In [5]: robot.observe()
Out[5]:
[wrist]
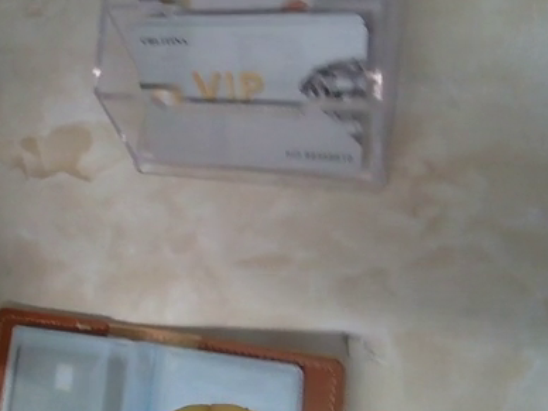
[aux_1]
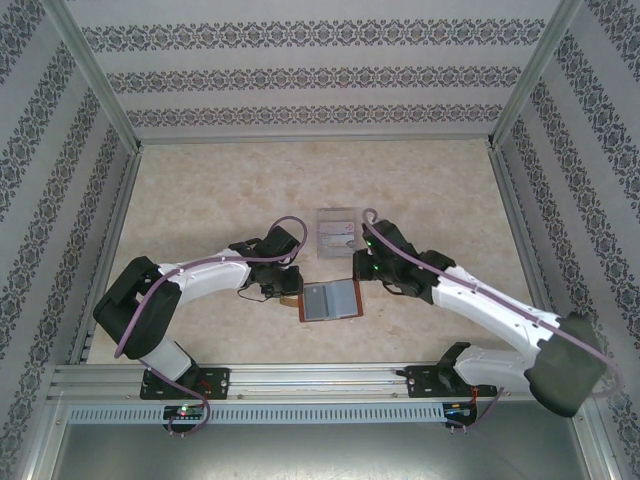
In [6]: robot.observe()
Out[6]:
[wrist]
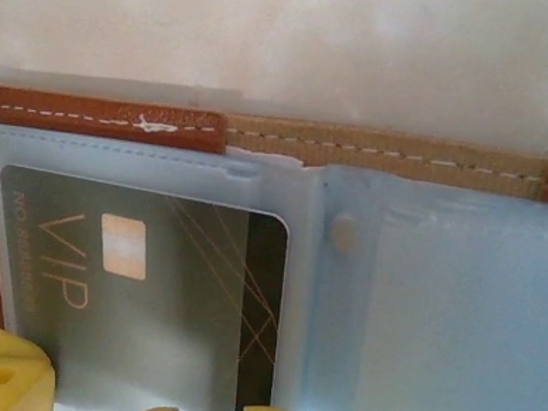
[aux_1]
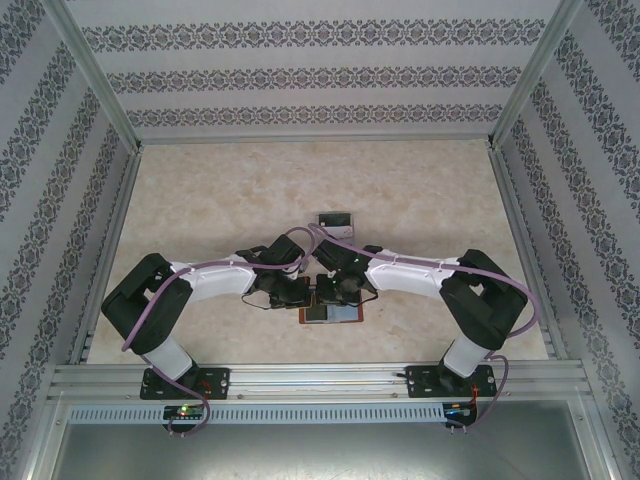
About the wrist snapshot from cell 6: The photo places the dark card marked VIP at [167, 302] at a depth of ninety-six millimetres.
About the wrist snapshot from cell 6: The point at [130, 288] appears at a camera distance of ninety-eight millimetres.
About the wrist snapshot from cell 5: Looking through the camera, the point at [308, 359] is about one hundred ninety-six millimetres away.
